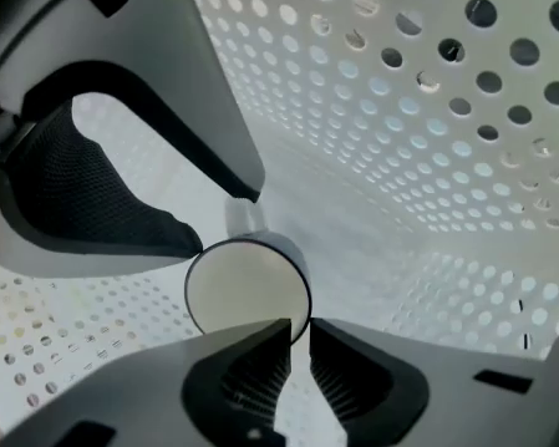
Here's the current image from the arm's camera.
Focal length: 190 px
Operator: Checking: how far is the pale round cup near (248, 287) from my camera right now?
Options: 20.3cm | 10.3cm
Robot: 10.3cm
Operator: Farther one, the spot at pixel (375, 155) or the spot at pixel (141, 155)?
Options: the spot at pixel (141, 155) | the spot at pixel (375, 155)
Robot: the spot at pixel (141, 155)
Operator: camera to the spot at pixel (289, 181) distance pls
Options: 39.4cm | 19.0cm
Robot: 19.0cm
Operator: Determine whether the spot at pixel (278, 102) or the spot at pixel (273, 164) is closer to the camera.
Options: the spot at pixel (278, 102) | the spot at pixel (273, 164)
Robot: the spot at pixel (278, 102)
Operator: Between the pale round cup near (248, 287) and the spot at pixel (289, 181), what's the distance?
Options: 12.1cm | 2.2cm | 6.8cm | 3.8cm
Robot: 12.1cm
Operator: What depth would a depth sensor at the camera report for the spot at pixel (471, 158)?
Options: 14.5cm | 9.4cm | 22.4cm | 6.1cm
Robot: 6.1cm
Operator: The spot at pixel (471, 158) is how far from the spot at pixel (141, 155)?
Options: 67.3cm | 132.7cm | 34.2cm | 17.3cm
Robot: 34.2cm
